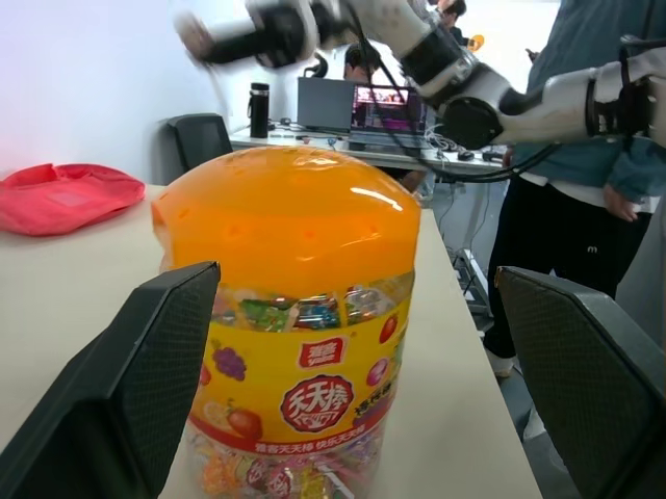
Distance of the jar at x=296, y=344 from the lens (centimetres)? The camera is 16.2 centimetres from the jar at x=296, y=344.
Say the depth of the person at x=583, y=188. (in centimetres) It's 89.7 centimetres away.
how far away is the point at x=406, y=246 from the camera in this shot
(in centimetres) The camera is 17.7 centimetres from the point at x=406, y=246.
Quick one: depth of the point at x=581, y=41 (centimetres)? It's roughly 83.4 centimetres from the lens.
please estimate depth for the point at x=607, y=251
(in centimetres) It's 93.3 centimetres away.
Which has the larger depth value, the point at x=369, y=341 or the point at x=551, y=285? It's the point at x=369, y=341.
Could you estimate how far the point at x=234, y=327 is from the camera (centimetres)? 16.1 centimetres, roughly.
